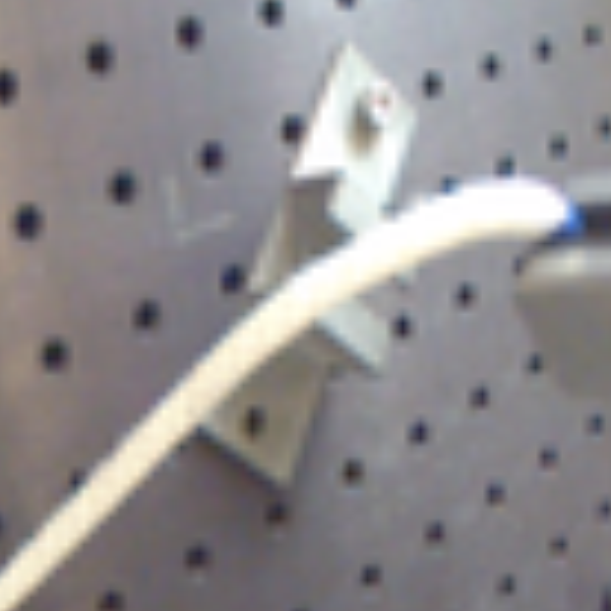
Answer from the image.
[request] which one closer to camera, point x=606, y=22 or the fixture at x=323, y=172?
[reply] The fixture at x=323, y=172.
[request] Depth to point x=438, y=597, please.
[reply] 27.8 cm.
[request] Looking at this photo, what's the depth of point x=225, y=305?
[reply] 23.9 cm.
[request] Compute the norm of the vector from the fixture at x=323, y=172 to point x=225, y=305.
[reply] 3.6 cm.
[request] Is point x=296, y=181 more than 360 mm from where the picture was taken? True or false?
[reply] False.
